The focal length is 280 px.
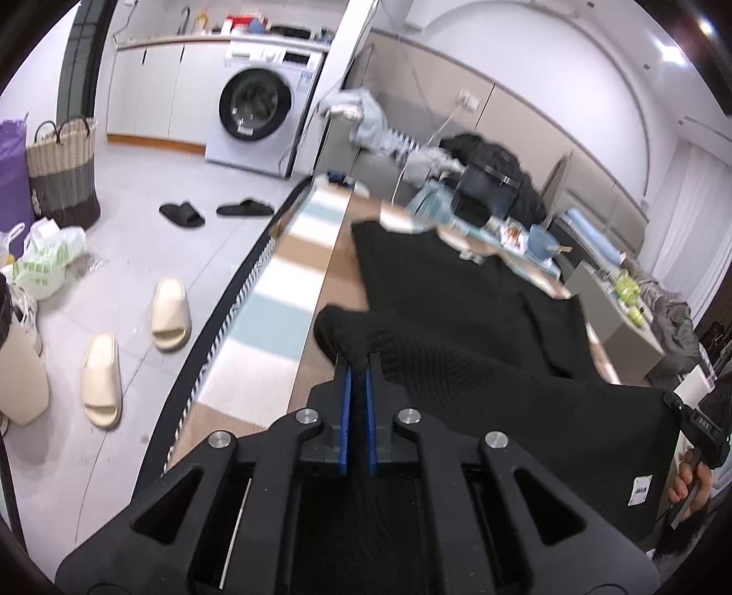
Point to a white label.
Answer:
(641,490)

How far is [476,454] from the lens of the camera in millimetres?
65

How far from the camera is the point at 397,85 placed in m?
1.960

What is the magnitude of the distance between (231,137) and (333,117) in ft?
2.781

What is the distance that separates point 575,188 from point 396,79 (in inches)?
80.44

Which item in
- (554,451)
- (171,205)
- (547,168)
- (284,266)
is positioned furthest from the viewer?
(547,168)

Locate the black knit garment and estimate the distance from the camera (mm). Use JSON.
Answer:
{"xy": [480, 320], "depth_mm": 407}

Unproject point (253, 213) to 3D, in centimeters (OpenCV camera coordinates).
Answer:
(-58.7, -40.9, 144.9)

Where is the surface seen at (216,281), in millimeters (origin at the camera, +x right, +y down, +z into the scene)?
(-568, -23, 1019)

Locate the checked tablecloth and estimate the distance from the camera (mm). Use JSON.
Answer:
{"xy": [283, 283], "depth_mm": 336}

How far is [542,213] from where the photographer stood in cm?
158.5

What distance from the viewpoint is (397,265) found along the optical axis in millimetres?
442

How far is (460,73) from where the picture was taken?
1842 mm

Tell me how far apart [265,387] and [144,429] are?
63.2 centimetres

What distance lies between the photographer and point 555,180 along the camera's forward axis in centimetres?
216.0

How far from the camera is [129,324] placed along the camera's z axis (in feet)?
2.332

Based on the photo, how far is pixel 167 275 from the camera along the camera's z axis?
0.937 meters

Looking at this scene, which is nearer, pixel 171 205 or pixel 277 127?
pixel 171 205

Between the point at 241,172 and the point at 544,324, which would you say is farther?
the point at 241,172

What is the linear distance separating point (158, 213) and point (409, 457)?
1637mm
